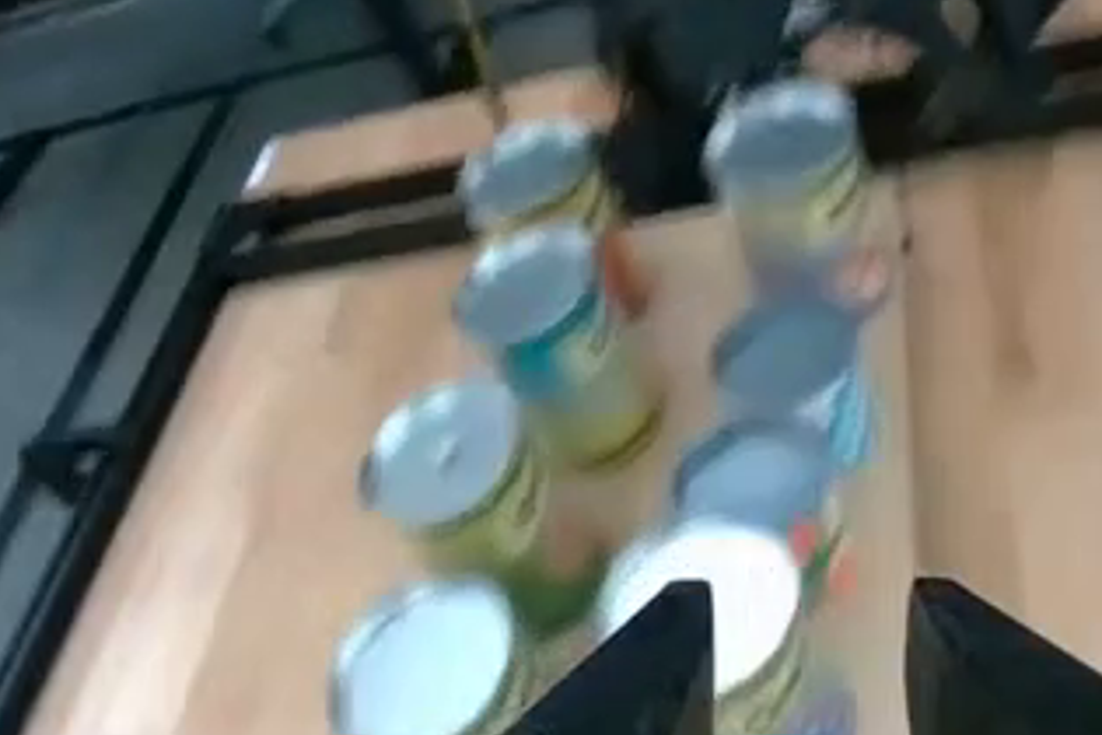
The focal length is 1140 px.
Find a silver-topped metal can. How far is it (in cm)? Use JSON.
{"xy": [785, 162], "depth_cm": 49.0}
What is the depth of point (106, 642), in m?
0.628
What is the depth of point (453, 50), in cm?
258.2
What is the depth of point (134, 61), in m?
3.214
